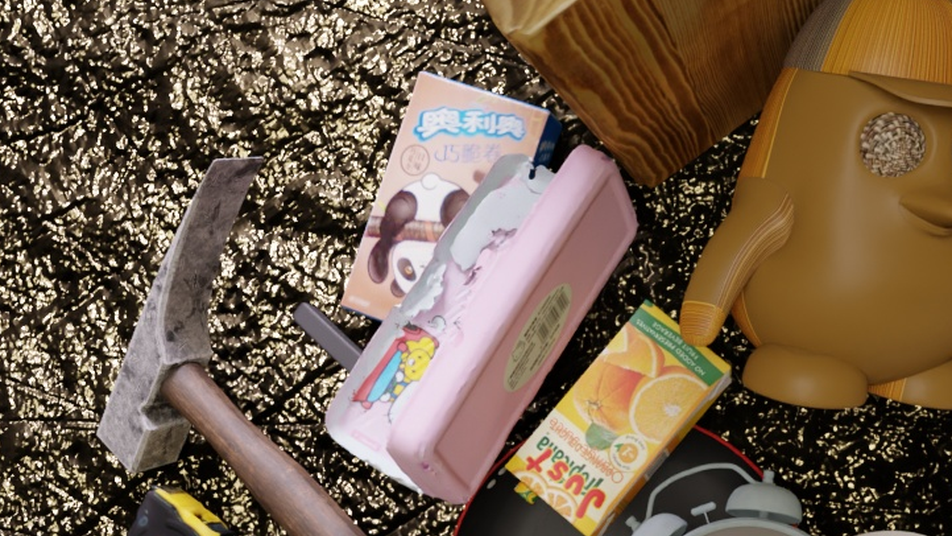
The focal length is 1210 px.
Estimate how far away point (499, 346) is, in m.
0.615
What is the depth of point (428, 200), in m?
0.715
